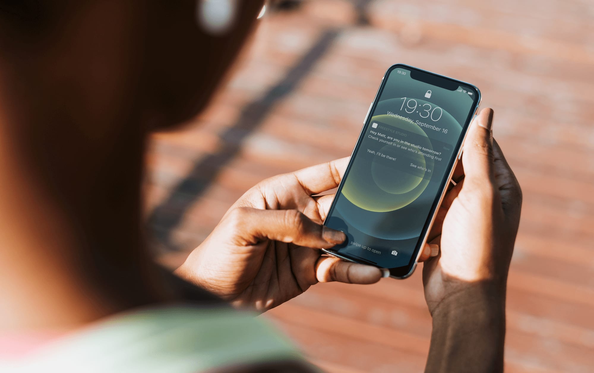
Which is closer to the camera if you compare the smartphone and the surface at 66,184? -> surface at 66,184
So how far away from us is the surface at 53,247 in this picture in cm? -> 24.9
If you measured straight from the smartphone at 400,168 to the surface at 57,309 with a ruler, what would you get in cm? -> 27.1
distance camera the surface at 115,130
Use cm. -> 25.2
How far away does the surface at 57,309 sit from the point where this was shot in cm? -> 24.8
